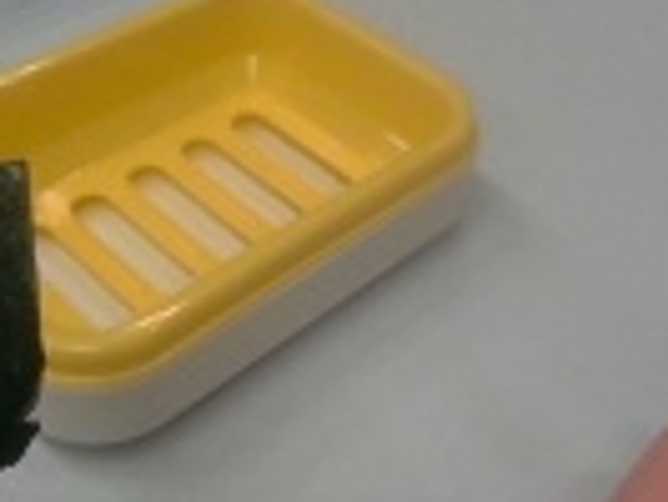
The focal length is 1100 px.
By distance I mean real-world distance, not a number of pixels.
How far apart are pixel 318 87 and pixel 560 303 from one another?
0.088 metres

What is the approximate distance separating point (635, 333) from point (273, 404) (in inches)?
3.61

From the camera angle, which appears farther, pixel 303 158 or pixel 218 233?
pixel 303 158

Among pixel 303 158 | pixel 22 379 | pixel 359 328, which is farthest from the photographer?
pixel 303 158

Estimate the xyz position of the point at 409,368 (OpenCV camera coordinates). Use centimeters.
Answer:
(1.8, 2.7, 25.8)

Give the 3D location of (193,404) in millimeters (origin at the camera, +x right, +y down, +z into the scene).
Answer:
(-31, 34, 246)

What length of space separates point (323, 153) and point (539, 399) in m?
0.089

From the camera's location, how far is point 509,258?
28.6 cm

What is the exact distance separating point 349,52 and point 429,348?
84 mm

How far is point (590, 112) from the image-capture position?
334 mm

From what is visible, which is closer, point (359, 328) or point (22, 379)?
point (22, 379)

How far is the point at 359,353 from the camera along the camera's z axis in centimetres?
26.0

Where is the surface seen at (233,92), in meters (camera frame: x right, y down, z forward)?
(-0.028, -0.045, 0.305)

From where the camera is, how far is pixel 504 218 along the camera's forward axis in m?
0.297

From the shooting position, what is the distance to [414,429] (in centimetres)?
24.6

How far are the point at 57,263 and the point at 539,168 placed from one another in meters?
0.138

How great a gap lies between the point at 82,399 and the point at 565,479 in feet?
0.340

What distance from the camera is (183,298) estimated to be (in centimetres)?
21.8

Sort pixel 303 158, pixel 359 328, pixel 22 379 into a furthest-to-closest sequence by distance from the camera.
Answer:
pixel 303 158
pixel 359 328
pixel 22 379

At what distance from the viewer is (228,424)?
0.244 m

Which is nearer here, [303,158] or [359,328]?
[359,328]

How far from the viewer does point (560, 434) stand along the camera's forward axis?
0.810 ft

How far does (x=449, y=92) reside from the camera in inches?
10.80
